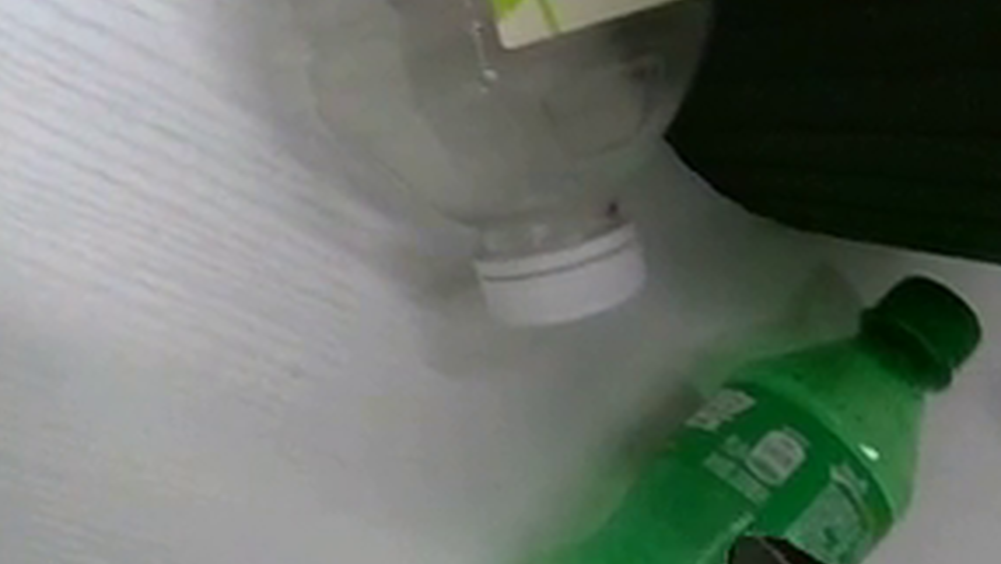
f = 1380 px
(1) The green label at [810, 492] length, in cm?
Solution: 5.6 cm
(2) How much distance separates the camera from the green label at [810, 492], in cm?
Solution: 35.2 cm
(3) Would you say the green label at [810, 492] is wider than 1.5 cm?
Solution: yes
